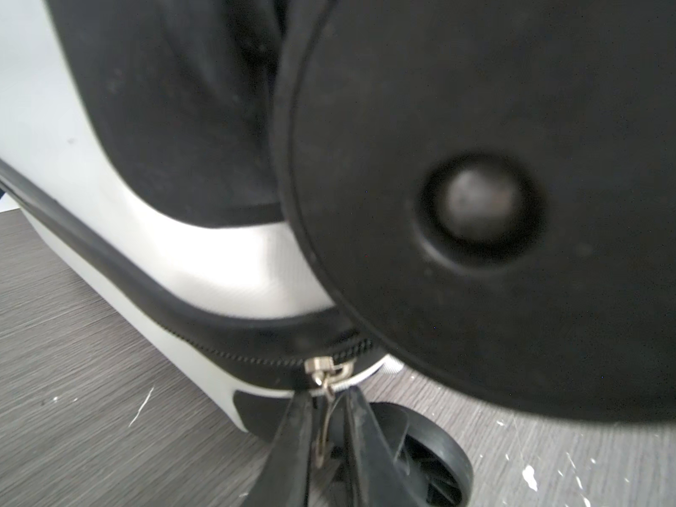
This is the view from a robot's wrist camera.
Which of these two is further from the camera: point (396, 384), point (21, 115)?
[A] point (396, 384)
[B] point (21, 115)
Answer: [A]
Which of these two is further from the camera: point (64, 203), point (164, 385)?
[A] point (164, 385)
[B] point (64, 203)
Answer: [A]
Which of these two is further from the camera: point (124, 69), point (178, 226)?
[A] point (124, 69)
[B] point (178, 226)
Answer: [B]
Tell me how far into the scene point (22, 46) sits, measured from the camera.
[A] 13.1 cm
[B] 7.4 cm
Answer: [B]
